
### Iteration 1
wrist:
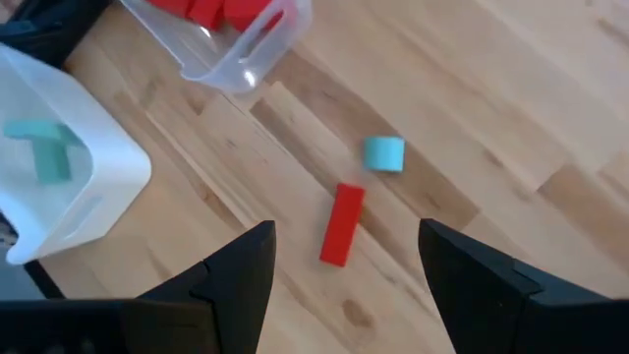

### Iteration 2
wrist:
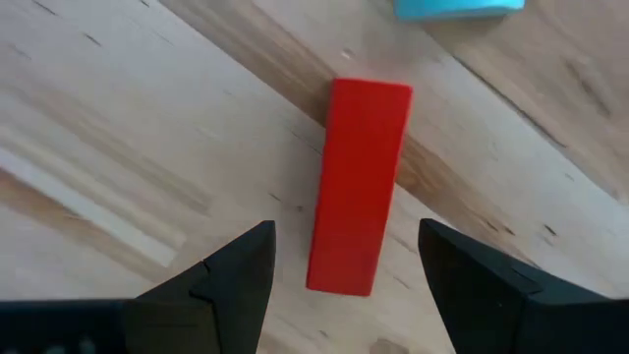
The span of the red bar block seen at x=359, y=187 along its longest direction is 7.6 cm.
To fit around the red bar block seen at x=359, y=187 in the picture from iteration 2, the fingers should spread 2.4 cm.
